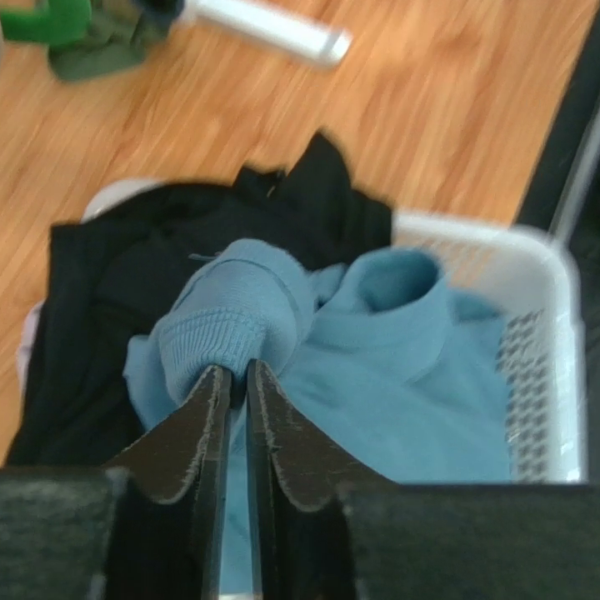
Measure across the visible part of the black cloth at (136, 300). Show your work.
Physical size ≈ 26.0 cm
Endpoints: (25, 386), (335, 147)
Size in the image = √((335 - 25)² + (386 - 147)²) = 391 px
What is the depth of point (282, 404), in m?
0.108
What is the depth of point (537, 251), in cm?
37.2
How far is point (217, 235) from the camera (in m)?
0.337
